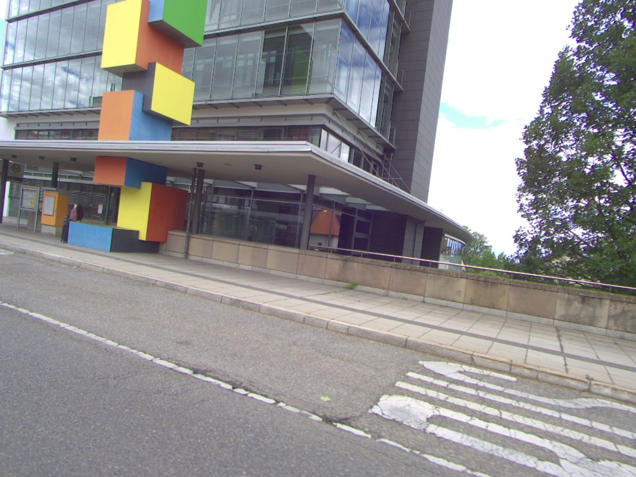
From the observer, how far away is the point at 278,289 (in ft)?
31.2

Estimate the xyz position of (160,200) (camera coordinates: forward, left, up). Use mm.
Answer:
(14550, 5714, 1308)

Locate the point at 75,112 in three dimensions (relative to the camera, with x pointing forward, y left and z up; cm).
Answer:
(2460, 1471, 737)

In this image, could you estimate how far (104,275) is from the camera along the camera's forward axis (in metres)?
9.69

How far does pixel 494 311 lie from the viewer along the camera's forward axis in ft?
30.7

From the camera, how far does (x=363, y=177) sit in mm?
11860

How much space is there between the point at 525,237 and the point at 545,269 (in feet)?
5.25

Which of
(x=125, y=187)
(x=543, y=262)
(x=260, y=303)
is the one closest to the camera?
(x=260, y=303)

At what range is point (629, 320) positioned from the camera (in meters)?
8.06

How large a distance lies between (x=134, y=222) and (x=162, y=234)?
1.05m

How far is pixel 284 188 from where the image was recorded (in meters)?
17.4

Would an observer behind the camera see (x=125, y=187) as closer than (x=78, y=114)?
Yes

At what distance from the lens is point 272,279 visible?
11248mm

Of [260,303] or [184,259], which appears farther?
[184,259]

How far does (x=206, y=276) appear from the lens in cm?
1047

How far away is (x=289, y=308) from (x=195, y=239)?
809cm

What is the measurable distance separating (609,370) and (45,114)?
31.8m

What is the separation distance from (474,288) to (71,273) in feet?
31.9

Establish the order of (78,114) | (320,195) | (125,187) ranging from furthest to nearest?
(78,114) → (320,195) → (125,187)

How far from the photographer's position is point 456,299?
9.79m

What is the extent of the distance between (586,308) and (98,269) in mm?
11577

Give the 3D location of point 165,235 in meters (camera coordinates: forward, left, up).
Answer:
(14.88, 5.69, 0.12)

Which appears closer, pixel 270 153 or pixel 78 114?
pixel 270 153
